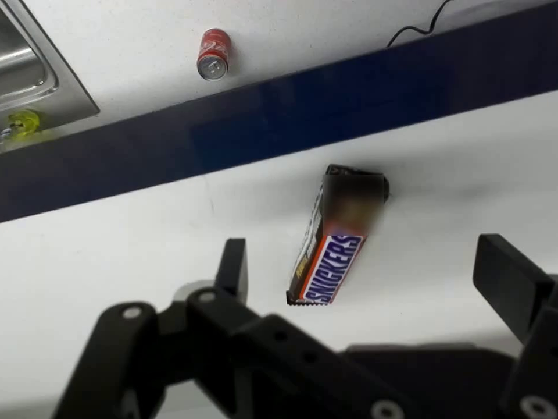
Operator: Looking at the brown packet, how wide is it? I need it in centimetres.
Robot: 3.1
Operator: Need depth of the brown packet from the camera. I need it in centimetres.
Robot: 22.2
